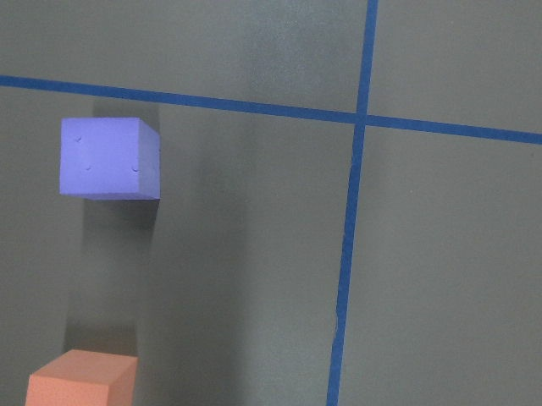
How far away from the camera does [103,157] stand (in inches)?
12.01

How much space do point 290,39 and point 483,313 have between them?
0.315 m

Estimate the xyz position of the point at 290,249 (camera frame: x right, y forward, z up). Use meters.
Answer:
(0.018, 0.363, -0.045)

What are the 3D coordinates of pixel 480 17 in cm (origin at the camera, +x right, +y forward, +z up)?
(20.3, 37.7, 17.9)

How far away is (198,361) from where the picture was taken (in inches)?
14.01

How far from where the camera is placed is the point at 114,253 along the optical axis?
0.361m

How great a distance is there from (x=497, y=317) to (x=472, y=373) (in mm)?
56

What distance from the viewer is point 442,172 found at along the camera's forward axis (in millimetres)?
368

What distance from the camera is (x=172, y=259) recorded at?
0.361m

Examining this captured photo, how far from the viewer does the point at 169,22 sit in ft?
1.229

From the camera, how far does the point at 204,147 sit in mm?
368

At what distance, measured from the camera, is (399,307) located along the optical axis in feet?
1.183

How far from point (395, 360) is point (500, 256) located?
0.454 feet

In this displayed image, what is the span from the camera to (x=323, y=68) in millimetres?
373

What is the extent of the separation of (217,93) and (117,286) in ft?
0.664

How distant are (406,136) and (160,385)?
324mm

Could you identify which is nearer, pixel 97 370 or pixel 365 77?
pixel 97 370

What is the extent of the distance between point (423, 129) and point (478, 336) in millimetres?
198

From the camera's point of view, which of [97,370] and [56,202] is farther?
[56,202]

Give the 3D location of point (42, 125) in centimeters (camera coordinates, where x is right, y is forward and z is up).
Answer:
(-21.5, 36.7, 7.2)

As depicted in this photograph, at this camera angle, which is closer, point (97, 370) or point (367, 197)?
point (97, 370)
